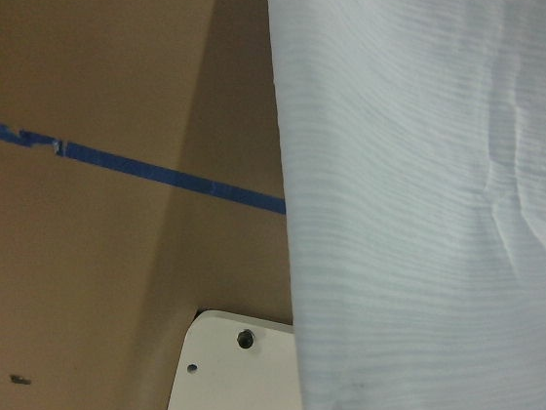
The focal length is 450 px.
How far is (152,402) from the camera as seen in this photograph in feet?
1.07

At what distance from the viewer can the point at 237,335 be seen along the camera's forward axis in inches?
12.56

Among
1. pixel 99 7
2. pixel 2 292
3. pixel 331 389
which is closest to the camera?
pixel 331 389

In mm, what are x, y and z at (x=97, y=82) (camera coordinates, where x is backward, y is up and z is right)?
(-292, 78, -112)

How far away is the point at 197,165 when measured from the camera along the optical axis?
30.3cm

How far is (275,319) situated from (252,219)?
74 millimetres

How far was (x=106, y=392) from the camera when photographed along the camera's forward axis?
0.32 meters

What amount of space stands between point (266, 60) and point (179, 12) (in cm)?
6.2

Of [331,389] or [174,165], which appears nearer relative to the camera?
[331,389]

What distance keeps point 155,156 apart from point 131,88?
0.05 metres

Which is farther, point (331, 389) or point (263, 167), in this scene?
point (263, 167)

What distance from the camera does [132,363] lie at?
1.055 feet

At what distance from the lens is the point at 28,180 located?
0.30 meters

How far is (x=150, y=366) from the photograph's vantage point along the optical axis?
32.2 centimetres

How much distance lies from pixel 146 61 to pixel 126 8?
34mm

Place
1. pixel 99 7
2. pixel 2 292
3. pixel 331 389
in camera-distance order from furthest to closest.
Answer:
pixel 2 292, pixel 99 7, pixel 331 389

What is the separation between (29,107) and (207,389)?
22.4cm

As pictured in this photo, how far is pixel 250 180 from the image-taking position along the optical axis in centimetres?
30.6

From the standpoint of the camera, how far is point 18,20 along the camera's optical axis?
0.931ft

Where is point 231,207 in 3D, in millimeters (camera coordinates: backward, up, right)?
(-308, -2, -28)

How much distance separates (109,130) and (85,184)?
40mm

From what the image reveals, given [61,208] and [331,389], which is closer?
[331,389]

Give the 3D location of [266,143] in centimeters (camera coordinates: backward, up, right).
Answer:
(-30.2, 4.1, -0.4)
